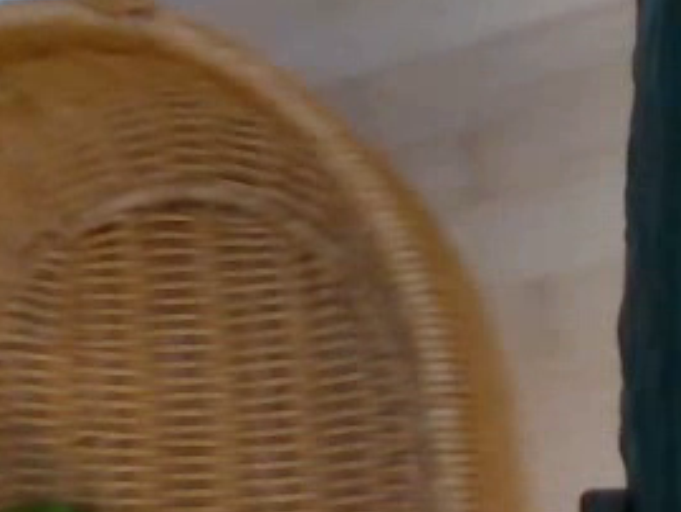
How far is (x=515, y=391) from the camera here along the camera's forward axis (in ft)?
1.482

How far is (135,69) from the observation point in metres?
0.454

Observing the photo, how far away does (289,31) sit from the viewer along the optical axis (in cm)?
49.7

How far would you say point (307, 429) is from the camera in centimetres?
46.5

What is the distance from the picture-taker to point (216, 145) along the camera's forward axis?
1.538ft

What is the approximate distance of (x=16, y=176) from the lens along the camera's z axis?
0.498 meters

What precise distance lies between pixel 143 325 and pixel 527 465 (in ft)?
0.432

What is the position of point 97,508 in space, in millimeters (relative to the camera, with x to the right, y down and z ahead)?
(-77, 80, 495)

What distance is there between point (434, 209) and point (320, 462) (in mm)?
84

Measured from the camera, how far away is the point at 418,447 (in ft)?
1.460

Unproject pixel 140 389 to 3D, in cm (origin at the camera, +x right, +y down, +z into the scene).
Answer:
(-6.3, 4.2, 49.2)

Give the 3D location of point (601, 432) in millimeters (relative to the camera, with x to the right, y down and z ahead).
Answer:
(75, 51, 437)

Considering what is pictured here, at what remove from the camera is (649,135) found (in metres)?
0.154

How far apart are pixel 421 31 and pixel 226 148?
7.0 centimetres

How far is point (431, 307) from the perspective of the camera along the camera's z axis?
1.222ft

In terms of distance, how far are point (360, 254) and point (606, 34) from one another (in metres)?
0.096

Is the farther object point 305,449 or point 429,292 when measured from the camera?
point 305,449

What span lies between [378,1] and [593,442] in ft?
0.501
